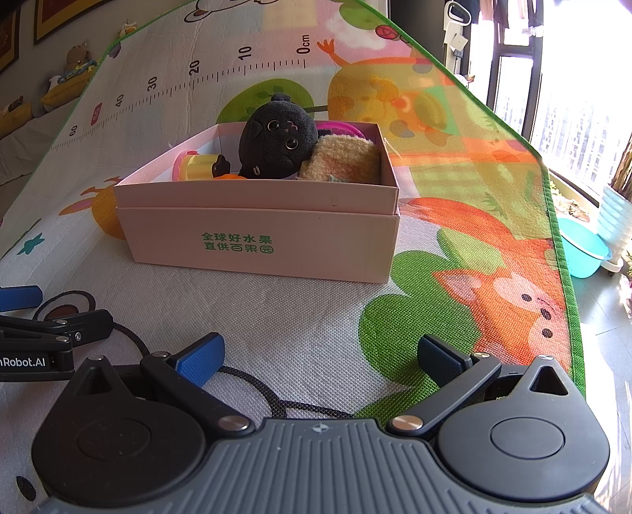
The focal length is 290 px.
point (354, 85)/point (538, 173) closer to camera: point (538, 173)
point (509, 116) camera range (centimeters): 215.9
true distance point (538, 173) to point (273, 105) (centimeters): 36.1
closest to lens, point (376, 344) or point (246, 470): point (246, 470)
point (273, 105) z-depth (centimeters): 22.5
